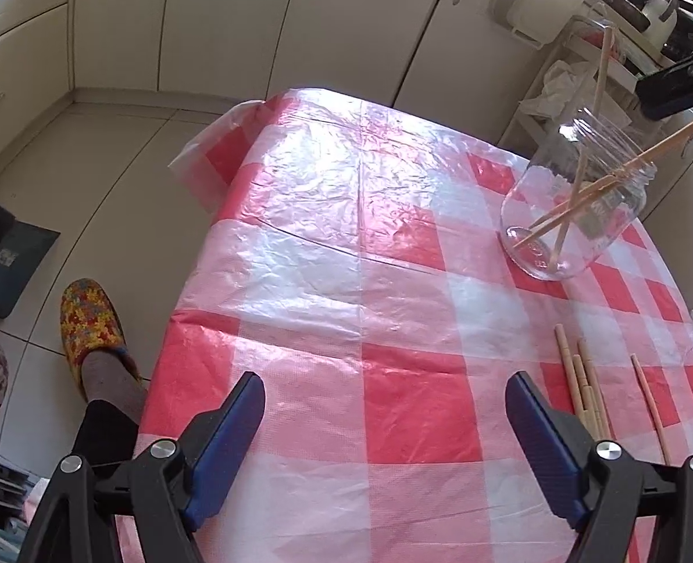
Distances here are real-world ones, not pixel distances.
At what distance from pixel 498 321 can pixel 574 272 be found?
8.8 cm

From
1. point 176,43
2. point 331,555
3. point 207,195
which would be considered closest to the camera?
point 331,555

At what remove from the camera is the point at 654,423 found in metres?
0.177

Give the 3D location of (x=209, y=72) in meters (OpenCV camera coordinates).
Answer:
(-0.424, -0.616, 0.885)

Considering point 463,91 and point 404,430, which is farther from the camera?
point 463,91

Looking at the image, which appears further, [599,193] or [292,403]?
[599,193]

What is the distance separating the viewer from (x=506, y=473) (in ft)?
0.451

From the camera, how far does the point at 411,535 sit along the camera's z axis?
11.1 centimetres

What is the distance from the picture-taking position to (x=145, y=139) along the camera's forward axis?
2.835ft

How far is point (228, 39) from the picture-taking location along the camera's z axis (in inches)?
31.54

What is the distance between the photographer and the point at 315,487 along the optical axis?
11.6 centimetres

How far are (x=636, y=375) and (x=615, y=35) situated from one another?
86.2 centimetres

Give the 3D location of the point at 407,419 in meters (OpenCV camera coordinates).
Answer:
(0.025, 0.059, 0.145)

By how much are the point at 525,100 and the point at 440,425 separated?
0.941 meters

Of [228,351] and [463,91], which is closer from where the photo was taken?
[228,351]

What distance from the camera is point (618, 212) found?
17.6 centimetres

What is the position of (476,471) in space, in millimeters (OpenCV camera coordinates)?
(56, 85, 135)

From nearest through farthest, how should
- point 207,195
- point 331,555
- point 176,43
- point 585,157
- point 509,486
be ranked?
point 331,555 < point 509,486 < point 585,157 < point 207,195 < point 176,43

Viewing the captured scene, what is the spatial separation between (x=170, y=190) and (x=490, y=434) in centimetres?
85.4

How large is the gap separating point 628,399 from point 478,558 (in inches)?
6.64

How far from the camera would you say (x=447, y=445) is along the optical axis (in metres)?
0.141

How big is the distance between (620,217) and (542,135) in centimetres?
76.1

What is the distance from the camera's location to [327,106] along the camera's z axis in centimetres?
29.8
